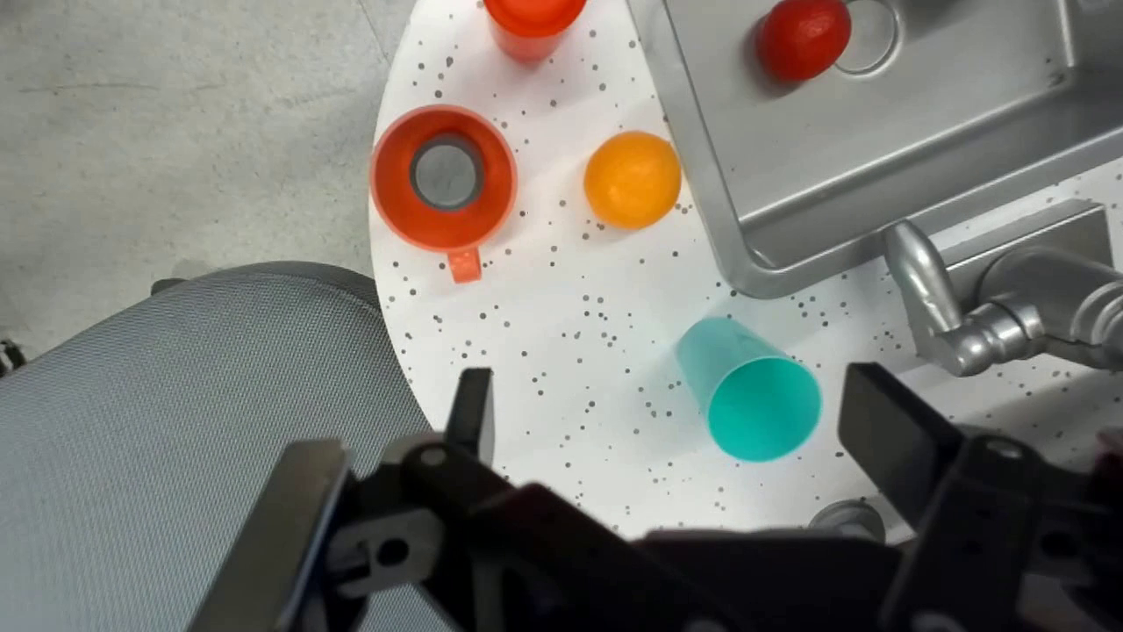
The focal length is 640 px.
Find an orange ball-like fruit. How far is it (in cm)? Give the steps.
Pixel: (632, 181)
Edge pixels: (583, 180), (681, 180)
Apparent size = 681 - 583 = 98 px
True size ≈ 4.1 cm
Distance = focal length × true size / apparent size = 640 × 4.1 / 98 = 26.8 cm
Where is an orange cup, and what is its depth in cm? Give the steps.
Pixel: (395, 197)
Edge pixels: (373, 156), (507, 216)
Apparent size = √((507 - 373)² + (216 - 156)²) = 147 px
True size ≈ 5.7 cm
Distance = focal length × true size / apparent size = 640 × 5.7 / 147 = 24.8 cm
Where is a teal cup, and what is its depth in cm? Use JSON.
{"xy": [764, 408], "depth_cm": 27.7}
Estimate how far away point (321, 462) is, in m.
0.105
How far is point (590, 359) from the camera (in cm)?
32.9
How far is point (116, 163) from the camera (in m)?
0.825
